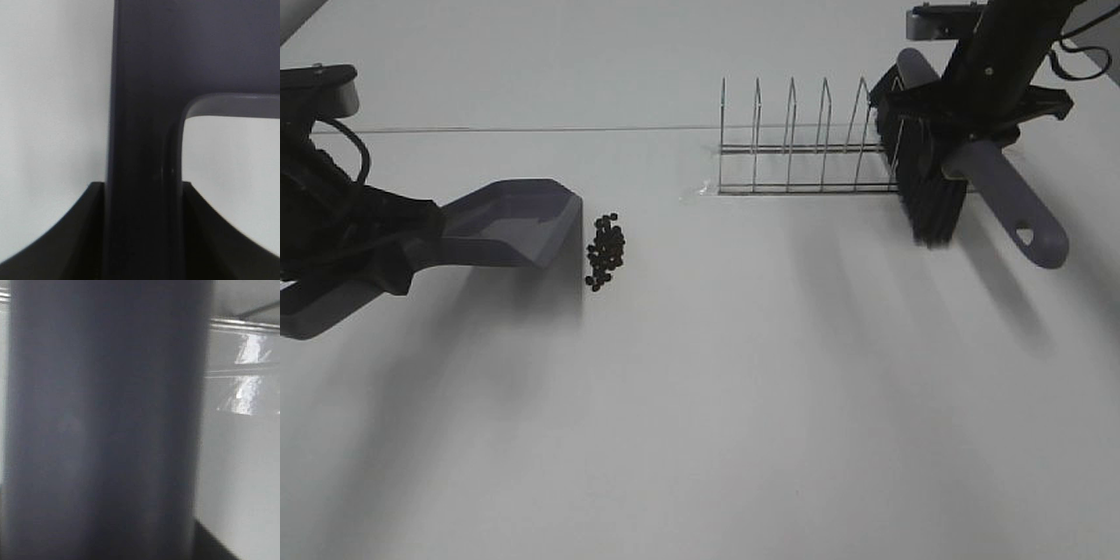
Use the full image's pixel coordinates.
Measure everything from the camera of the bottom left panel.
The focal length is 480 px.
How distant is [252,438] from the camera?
0.634 feet

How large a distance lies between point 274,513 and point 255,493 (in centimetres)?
1.1

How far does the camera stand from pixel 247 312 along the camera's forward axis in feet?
0.600

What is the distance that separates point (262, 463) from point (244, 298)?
2.48 inches

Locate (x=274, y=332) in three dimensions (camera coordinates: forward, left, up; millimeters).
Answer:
(185, -49, 32)

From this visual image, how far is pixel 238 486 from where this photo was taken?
0.197 meters

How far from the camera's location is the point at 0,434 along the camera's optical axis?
0.185m

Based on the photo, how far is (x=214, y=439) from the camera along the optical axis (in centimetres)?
19.2

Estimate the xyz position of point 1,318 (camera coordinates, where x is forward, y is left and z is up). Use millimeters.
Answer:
(176, 52, 38)

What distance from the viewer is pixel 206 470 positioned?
0.195 m

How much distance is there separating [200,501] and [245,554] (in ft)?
0.093

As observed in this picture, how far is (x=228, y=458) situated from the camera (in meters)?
0.194

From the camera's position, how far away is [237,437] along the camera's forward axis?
19.3 cm

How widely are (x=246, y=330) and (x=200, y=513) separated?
7.2 centimetres
